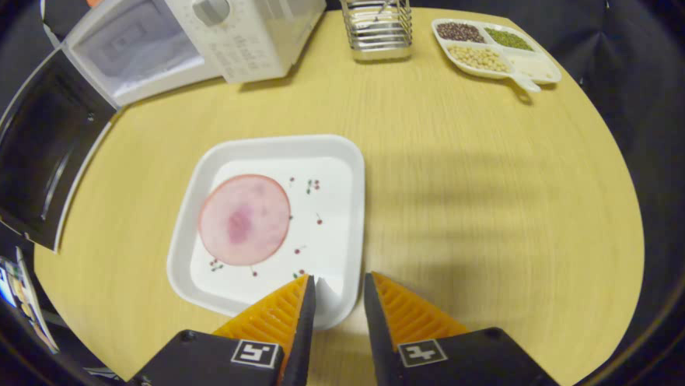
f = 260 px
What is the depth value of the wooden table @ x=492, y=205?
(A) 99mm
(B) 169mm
(B)
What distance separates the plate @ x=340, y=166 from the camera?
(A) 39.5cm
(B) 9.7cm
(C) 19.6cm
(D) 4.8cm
(C)
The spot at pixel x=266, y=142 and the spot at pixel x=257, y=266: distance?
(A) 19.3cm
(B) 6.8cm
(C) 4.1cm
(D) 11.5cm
(D)
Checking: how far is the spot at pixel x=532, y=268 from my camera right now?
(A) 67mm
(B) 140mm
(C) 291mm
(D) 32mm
(B)
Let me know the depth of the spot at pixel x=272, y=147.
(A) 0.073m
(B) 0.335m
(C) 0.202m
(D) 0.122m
(C)
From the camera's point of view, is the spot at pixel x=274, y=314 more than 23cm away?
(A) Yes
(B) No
(B)
